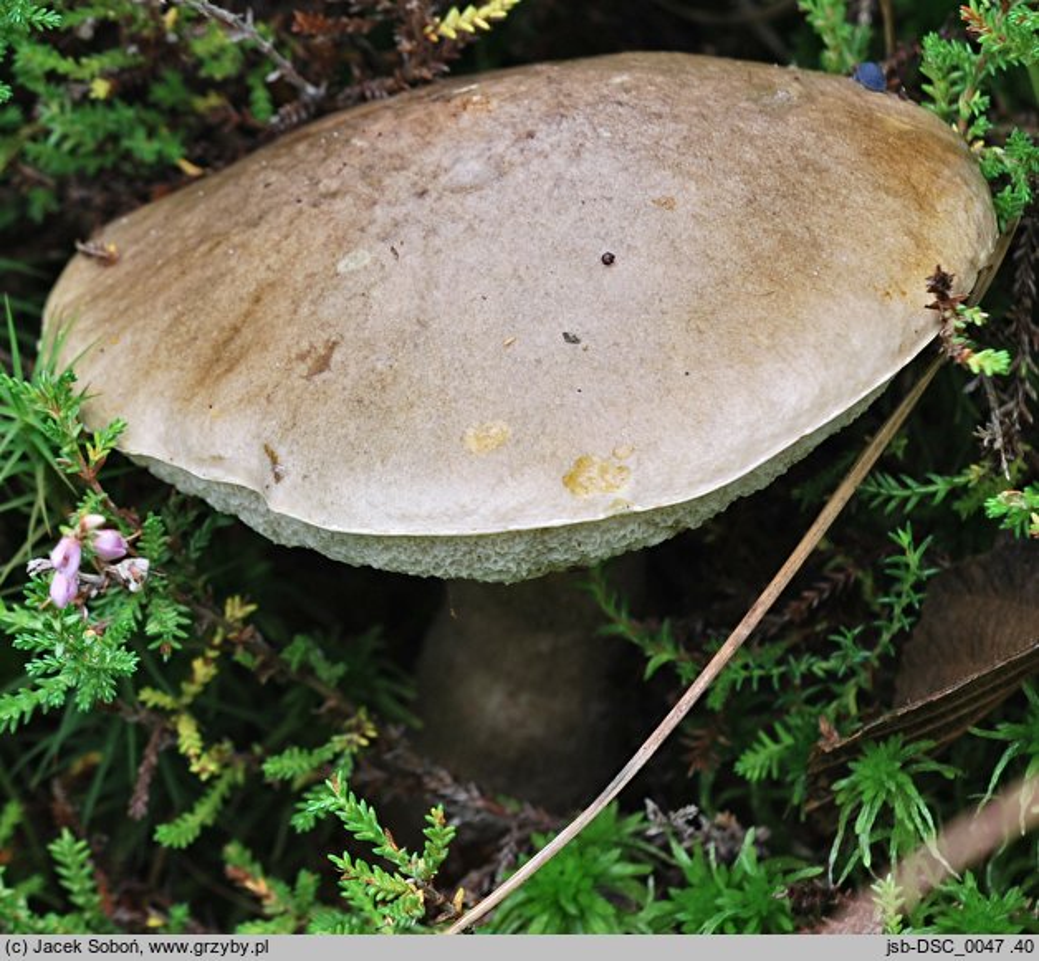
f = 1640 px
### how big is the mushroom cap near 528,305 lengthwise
106 mm

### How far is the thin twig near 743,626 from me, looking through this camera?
211 mm

